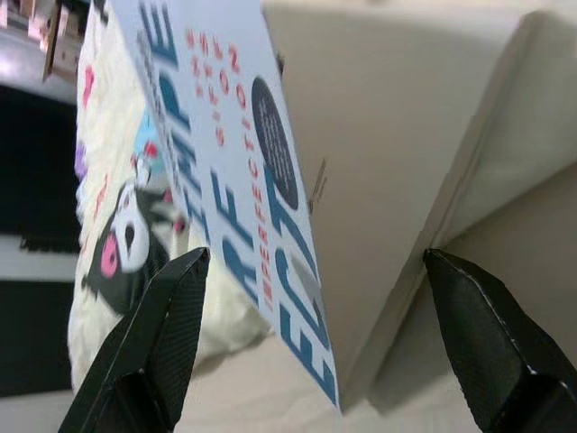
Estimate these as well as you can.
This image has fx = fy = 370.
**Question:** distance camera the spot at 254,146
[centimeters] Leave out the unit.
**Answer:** 10.4

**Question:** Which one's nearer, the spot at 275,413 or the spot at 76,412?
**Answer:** spot at 76,412

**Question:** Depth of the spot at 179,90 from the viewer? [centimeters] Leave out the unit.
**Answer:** 15.1

